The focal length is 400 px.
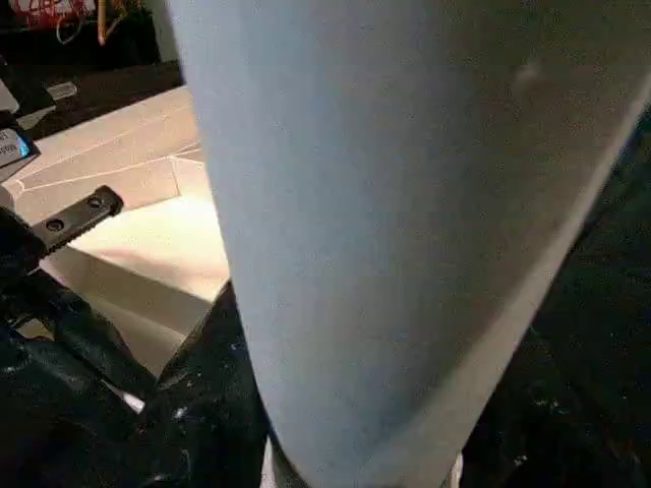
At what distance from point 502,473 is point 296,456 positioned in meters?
0.037

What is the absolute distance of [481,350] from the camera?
2.33 inches

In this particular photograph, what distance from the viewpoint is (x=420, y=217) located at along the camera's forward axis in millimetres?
46

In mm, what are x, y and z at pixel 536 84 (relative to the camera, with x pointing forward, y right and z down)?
(39, 21, -16)

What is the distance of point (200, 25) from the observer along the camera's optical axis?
41 mm

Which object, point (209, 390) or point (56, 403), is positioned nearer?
point (209, 390)

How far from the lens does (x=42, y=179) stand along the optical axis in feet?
1.139

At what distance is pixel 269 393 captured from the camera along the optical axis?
0.071m

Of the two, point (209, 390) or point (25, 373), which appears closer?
point (209, 390)

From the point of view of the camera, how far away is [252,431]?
7.2cm

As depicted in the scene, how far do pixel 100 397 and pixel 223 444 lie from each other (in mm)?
130

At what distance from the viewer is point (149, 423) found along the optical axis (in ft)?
0.196

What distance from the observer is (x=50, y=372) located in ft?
0.532

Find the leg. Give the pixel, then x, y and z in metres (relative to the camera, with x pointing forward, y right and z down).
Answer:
(387,202), at (0.045, 0.007, -0.005)

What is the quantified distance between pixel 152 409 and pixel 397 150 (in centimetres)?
5.3

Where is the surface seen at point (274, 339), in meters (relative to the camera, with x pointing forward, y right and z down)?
(0.062, -0.008, 0.014)

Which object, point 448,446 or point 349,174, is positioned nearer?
point 349,174
